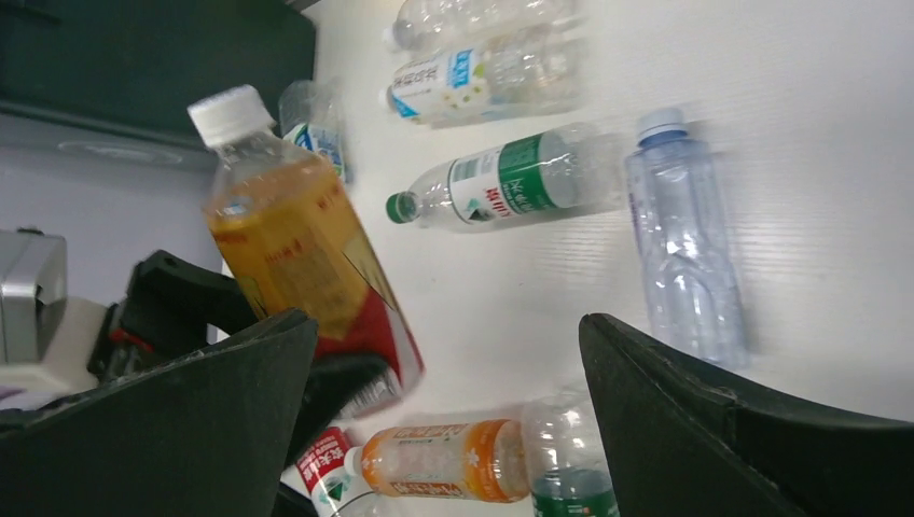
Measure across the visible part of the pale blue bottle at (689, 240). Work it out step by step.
True size ~ 5.9 cm
Endpoints: (640, 250), (725, 233)
Size in pixels = sqrt((725 - 640)**2 + (250 - 233)**2) = 87 px
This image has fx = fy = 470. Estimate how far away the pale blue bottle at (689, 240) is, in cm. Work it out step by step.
Distance from the camera = focal length * true size / size in pixels = 470 * 5.9 / 87 = 31.9 cm
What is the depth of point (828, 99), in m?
0.293
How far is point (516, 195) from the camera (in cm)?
37.3
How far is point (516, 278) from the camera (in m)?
0.432
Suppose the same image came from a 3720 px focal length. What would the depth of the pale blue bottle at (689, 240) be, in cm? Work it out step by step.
Distance from the camera = focal length * true size / size in pixels = 3720 * 5.9 / 87 = 252.3 cm
